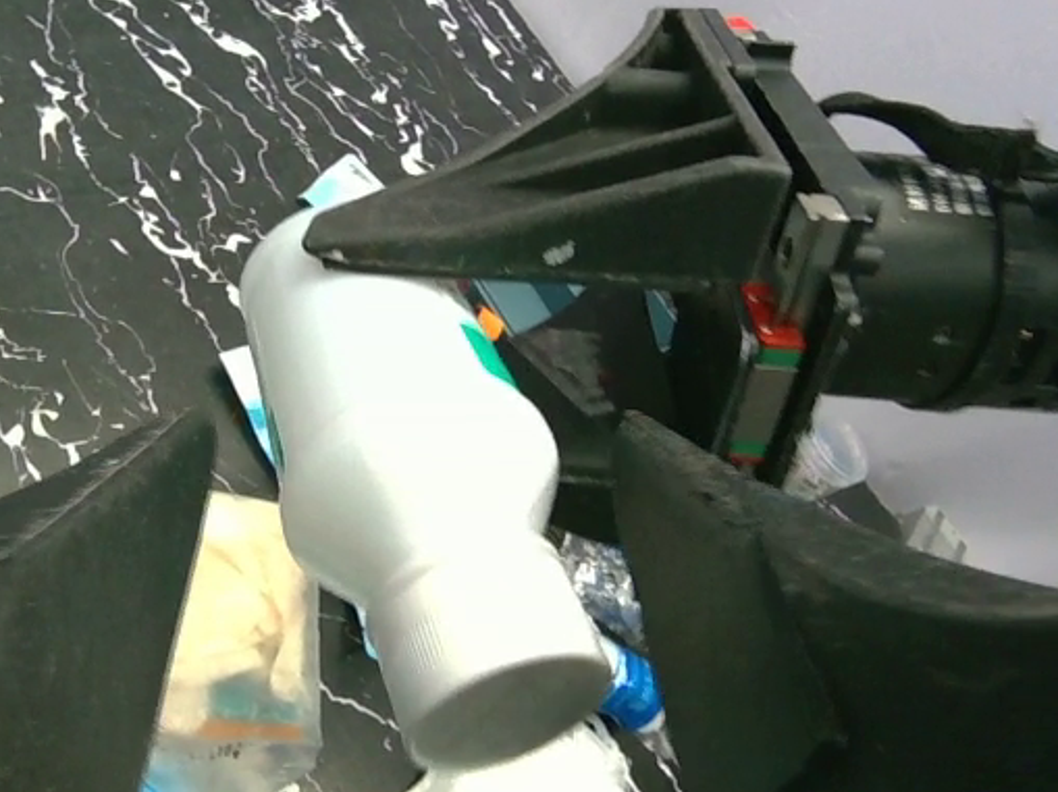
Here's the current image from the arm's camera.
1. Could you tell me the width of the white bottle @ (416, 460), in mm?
42 millimeters
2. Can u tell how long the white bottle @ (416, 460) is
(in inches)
3.0 inches
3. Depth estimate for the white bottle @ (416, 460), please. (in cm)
11.2 centimeters
